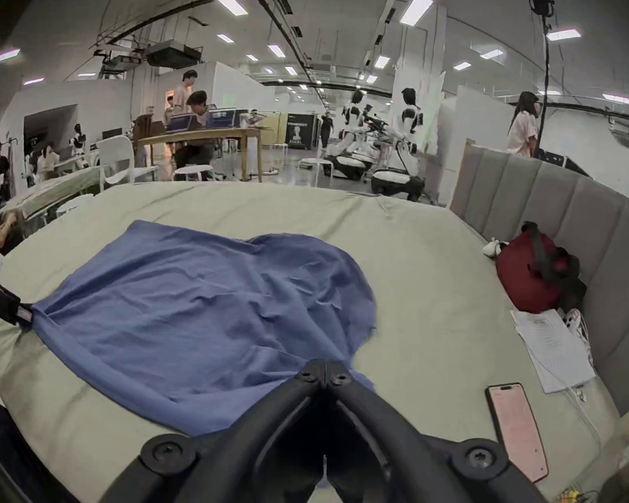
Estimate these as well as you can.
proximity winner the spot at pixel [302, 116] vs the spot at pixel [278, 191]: The spot at pixel [278, 191]
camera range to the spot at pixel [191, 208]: 67.9 centimetres
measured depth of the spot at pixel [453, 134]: 231.9 centimetres
